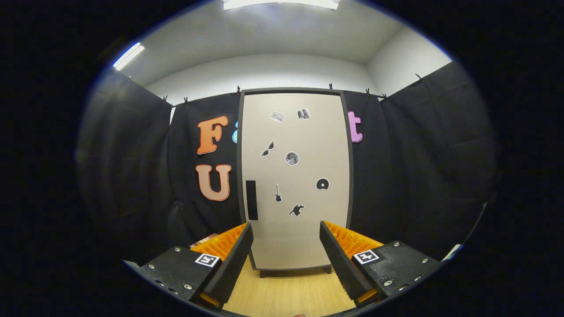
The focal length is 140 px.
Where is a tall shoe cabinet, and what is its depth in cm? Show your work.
Pixel: (295, 180)
Edges: (241, 180), (351, 179)
Span in the image = √((351 - 241)² + (180 - 179)²) = 110 px
Physical span ≈ 34.9 cm
Depth = focal length · physical span / span in the image = 140 · 34.9 / 110 = 44.4 cm
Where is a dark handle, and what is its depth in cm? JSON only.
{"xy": [251, 200], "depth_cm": 42.5}
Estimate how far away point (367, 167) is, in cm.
97.1
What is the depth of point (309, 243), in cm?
42.6
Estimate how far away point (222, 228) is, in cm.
87.7
